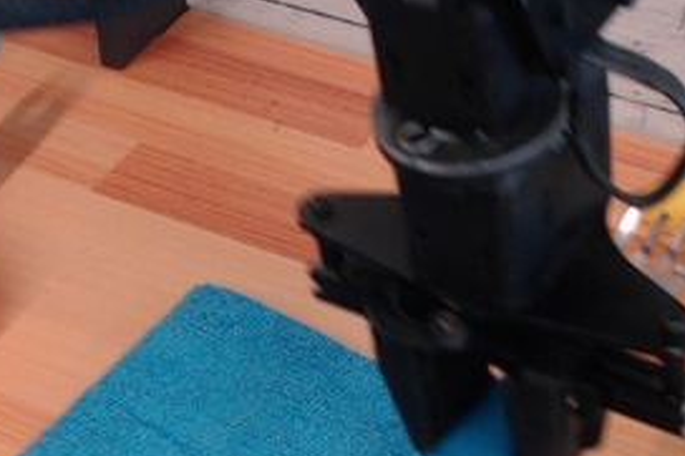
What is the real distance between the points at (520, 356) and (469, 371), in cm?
3.9
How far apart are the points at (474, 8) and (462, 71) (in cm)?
1.6
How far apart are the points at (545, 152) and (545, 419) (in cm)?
6.9
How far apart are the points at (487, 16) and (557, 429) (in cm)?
10.6
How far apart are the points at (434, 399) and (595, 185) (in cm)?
6.9
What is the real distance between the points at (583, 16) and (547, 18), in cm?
1.6
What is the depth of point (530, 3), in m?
0.276
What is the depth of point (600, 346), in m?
0.345
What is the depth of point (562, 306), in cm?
33.2
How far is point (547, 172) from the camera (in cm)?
32.3
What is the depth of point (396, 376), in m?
0.371
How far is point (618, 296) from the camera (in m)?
0.332
